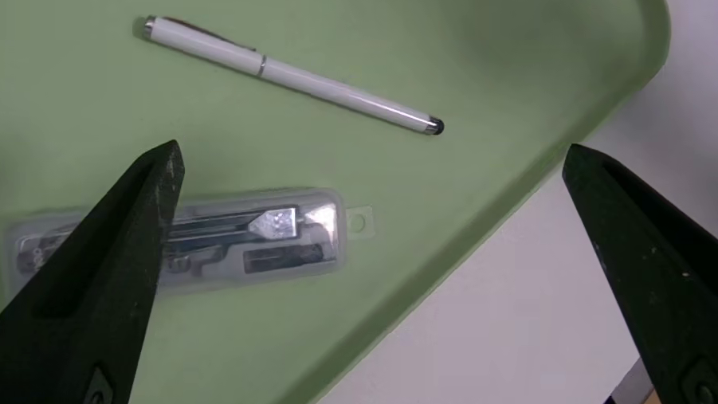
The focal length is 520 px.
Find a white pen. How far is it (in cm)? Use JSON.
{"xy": [288, 74], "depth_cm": 21.4}
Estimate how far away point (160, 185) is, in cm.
10.6
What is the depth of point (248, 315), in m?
0.215
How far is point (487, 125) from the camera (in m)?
0.263
